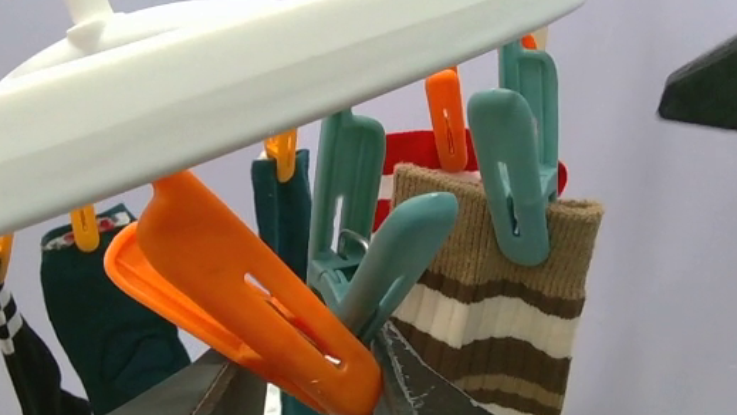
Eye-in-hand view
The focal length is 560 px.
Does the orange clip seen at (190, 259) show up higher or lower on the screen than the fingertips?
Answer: higher
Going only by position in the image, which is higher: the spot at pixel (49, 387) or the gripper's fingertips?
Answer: the gripper's fingertips
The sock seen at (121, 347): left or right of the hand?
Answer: left
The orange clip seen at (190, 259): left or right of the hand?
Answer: left
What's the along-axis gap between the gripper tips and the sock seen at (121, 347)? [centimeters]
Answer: 11.9
